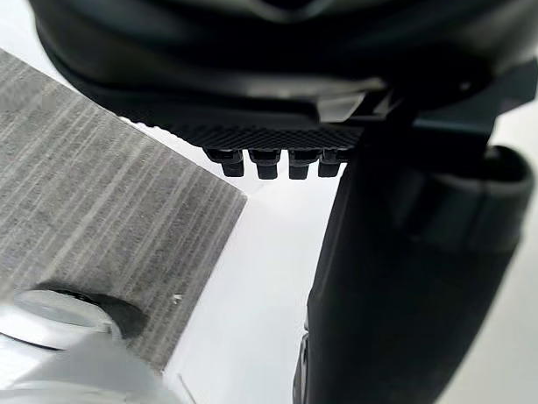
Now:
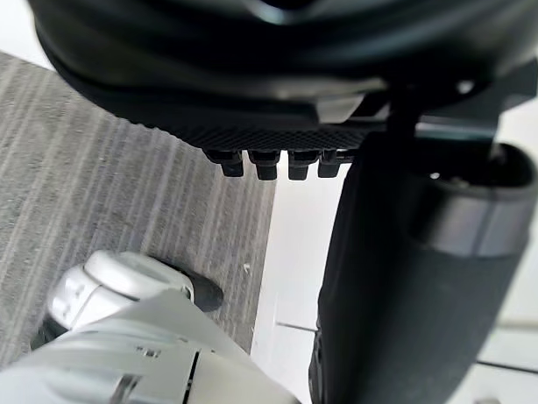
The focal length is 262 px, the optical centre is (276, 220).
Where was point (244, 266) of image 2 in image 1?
[174, 297]
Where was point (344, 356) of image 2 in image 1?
on the gripper
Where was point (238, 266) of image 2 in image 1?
[167, 296]
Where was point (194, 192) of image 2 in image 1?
[139, 206]
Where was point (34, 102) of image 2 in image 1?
[0, 91]
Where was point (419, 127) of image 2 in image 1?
moved
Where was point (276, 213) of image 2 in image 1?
[227, 245]
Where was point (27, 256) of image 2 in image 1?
out of view
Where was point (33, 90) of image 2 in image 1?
[4, 80]
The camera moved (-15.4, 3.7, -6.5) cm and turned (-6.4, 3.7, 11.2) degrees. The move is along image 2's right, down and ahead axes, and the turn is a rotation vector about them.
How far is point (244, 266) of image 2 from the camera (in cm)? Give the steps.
In image 1: (174, 297)
Lens distortion: small
Without the rotation = (174, 297) rotated by (6.4, -3.7, -11.2) degrees = (172, 287)
Shift in x = 172 - 244 = -72 px
Pixels from centre = 172 - 276 = -104 px
Depth = (focal length * move right - pixels from centre * move ahead) / shift = (262 * (-15.4) - (-104) * (-6.5)) / (-72) = (-4034.8 - 676) / (-72) = -4710.8 / (-72) = 65.4 cm
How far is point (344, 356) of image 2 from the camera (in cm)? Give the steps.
In image 1: it moves with the camera, so can't triangulate
Estimated depth ≈ 6.0 cm
